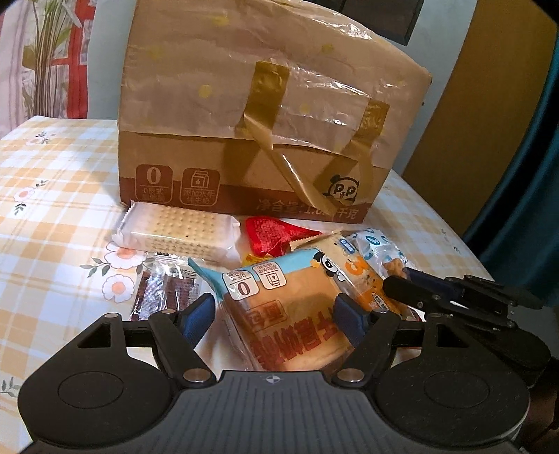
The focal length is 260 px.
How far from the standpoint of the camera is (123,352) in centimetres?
6.4

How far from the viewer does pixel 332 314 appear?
0.494 feet

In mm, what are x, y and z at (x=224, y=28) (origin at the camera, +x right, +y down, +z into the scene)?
(-35, -149, 139)

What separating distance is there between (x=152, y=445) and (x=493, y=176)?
92.0 cm

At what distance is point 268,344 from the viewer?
129 millimetres

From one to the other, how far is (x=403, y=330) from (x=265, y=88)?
18.9 centimetres

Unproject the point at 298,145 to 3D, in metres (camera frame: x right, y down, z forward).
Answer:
(0.022, -0.082, 0.223)

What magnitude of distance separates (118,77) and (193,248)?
1.10 m

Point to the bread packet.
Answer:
(283, 314)

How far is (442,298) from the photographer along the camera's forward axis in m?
0.15

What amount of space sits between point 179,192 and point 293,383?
0.21 m

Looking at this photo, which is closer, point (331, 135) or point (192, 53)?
point (192, 53)

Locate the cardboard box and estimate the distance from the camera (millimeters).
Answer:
[266, 115], 200 millimeters

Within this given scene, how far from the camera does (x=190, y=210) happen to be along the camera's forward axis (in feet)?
0.76

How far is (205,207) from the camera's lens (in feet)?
0.82

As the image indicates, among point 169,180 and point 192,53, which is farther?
point 169,180

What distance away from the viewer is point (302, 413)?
4.7 cm

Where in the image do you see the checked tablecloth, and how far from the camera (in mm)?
(56, 196), 210 mm

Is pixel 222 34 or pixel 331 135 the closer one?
pixel 222 34

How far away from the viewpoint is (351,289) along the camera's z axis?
194 millimetres
